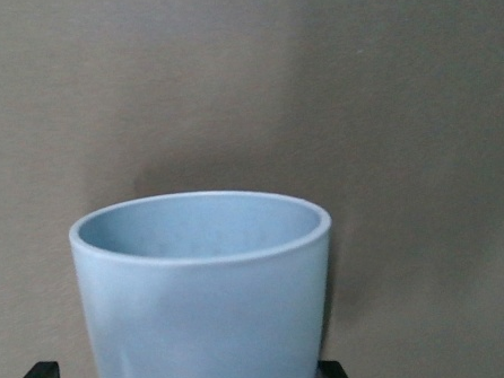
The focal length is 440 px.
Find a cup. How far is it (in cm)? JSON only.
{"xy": [201, 283], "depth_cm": 10.8}
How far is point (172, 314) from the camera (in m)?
0.111
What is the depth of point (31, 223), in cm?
17.8
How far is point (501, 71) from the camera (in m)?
0.164
